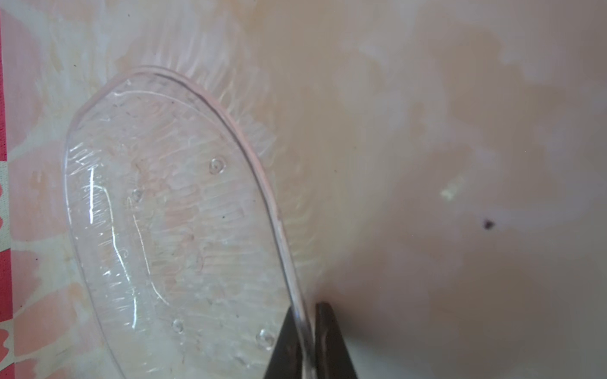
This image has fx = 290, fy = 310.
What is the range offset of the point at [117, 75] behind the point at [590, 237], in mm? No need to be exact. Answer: Around 86 mm
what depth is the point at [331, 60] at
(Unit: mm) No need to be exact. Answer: Around 77 mm
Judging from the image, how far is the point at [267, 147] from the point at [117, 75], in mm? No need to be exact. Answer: Around 102 mm
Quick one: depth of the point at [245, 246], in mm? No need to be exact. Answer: Around 113 mm
